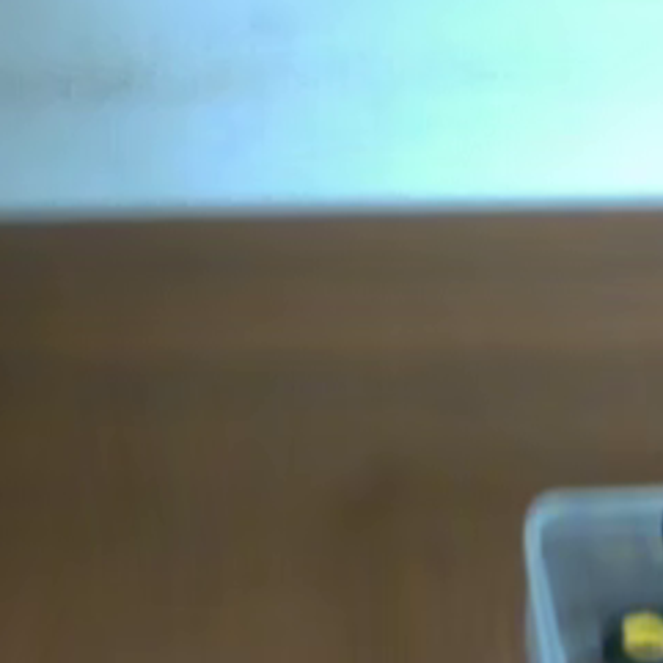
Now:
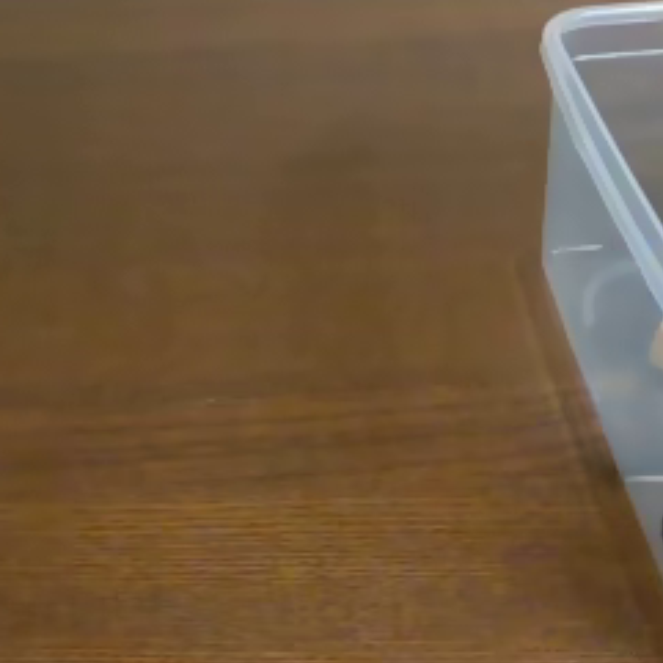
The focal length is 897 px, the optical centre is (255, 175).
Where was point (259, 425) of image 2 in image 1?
out of view
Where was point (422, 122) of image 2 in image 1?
[444, 452]
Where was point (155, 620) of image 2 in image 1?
out of view
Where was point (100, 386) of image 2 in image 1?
out of view
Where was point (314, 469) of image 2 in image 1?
out of view
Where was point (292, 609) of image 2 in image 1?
out of view
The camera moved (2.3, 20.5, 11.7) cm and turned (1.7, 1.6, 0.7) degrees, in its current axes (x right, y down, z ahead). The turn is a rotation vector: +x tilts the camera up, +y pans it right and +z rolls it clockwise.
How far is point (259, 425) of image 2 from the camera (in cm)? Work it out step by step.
Same point in image 1: out of view, so can't triangulate
Depth by eye ~ 28.8 cm
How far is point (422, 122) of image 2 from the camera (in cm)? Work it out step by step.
Same point in image 1: (444, 452)
Lens distortion: small
Corrected for the turn = (444, 452) rotated by (-1.7, -1.6, -0.7) degrees = (423, 478)
Disparity in y = 478 - 122 = 356 px
Pixels from centre = 478 - 175 = 303 px
Depth = (focal length * move down - pixels from centre * move ahead) / disparity = (897 * 20.5 - 303 * 11.7) / 356 = (18388.5 - 3545.1) / 356 = 14843.4 / 356 = 41.7 cm
